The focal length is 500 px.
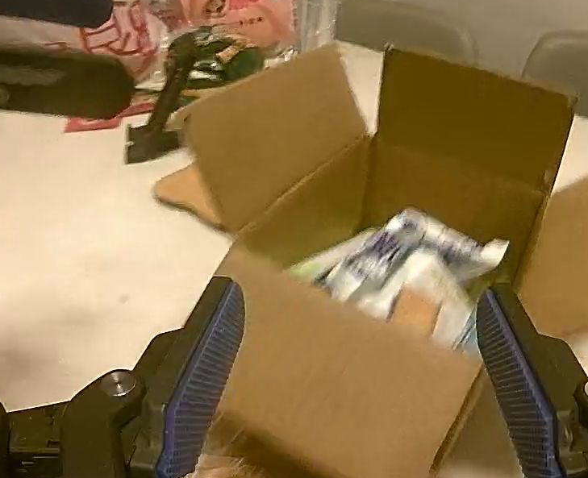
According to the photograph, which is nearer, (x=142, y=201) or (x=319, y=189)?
(x=319, y=189)

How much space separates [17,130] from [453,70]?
56.8 centimetres

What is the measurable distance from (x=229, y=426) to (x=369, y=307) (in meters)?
0.108

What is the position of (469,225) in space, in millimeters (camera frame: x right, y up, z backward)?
(125, 8, -340)

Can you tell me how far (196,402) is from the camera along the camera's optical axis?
0.283ft

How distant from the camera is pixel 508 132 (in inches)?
11.34

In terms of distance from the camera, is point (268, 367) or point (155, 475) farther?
point (268, 367)

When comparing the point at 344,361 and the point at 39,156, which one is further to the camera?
the point at 39,156

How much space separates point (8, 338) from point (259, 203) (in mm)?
231

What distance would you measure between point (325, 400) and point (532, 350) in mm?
126

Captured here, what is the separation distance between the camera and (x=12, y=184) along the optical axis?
491 millimetres

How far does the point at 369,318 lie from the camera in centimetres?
21.0

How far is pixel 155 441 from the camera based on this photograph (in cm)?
7.1

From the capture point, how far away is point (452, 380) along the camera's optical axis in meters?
0.188

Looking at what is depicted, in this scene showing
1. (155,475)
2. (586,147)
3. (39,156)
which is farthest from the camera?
(586,147)

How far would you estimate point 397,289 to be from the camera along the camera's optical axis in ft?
0.825

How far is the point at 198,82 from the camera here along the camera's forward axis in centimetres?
63.6

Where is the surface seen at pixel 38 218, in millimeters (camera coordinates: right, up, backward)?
(-254, 12, -446)

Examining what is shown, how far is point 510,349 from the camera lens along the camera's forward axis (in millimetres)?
92

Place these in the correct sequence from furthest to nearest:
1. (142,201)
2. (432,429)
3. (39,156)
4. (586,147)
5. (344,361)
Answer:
(586,147) > (39,156) > (142,201) > (344,361) > (432,429)

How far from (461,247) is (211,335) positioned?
220mm

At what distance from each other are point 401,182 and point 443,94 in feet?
0.255

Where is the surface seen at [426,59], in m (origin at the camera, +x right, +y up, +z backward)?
(0.084, 0.114, -0.294)
